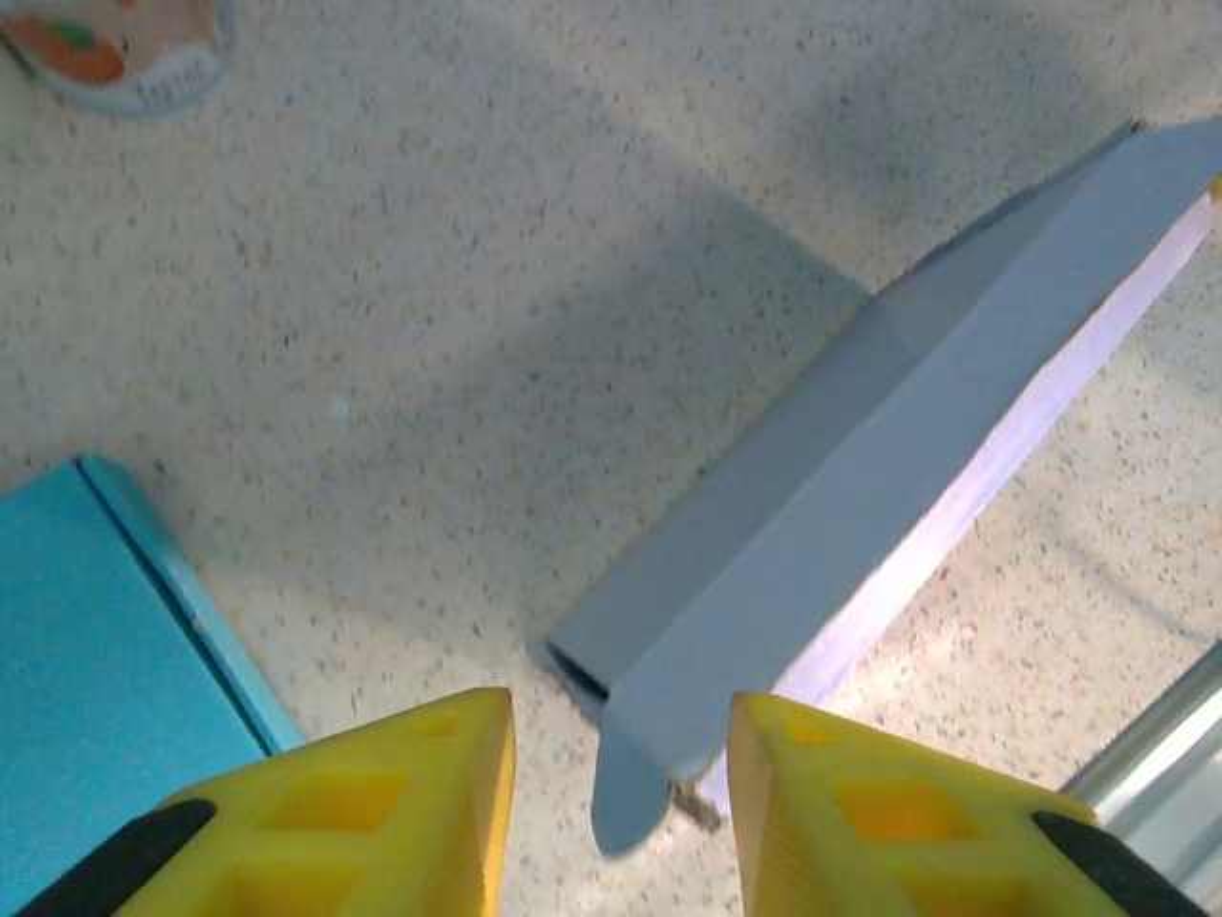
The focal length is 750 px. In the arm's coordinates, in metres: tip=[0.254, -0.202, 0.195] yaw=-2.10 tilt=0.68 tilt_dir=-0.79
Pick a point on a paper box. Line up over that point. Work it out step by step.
Paper box: at (778, 568)
Going straight down, the gripper lands at: (521, 638)
Gap right in the picture ≈ 0.042 m
Gap up in the picture ≈ 0.022 m
Picture right, in the arm's axes = (cos(yaw), sin(yaw)) = (cos(-2.10), sin(-2.10)) = (-0.505, -0.863)
Picture up, in the arm's axes = (-sin(yaw), cos(yaw)) = (0.863, -0.505)
Move = gap right × picture right + gap up × picture up = 0.042 × (-0.505, -0.863) + 0.022 × (0.863, -0.505) = (-0.002, -0.047) m
Goal = tip + move = (0.254, -0.202) + (-0.002, -0.047) = (0.252, -0.249) m
Length of the move = √((-0.002)² + (-0.047)²) = 0.047 m
Lined up to begin with (within 0.02 m)? 0.047 ≥ 0.02, so no
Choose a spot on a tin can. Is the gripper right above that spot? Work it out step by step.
Tin can: at (128, 58)
Going straight down, the gripper lands at: (521, 638)
Gap right in the picture ≈ -0.139 m
Gap up in the picture ≈ 0.192 m
Picture right, in the arm's axes = (cos(yaw), sin(yaw)) = (cos(-2.10), sin(-2.10)) = (-0.505, -0.863)
Picture up, in the arm's axes = (-sin(yaw), cos(yaw)) = (0.863, -0.505)
Move = gap right × picture right + gap up × picture up = -0.139 × (-0.505, -0.863) + 0.192 × (0.863, -0.505) = (0.236, 0.023) m
Goal = tip + move = (0.254, -0.202) + (0.236, 0.023) = (0.490, -0.179) m
Length of the move = √(0.236² + 0.023²) = 0.237 m
Lined up (within 0.02 m)? 0.237 ≥ 0.02, so no
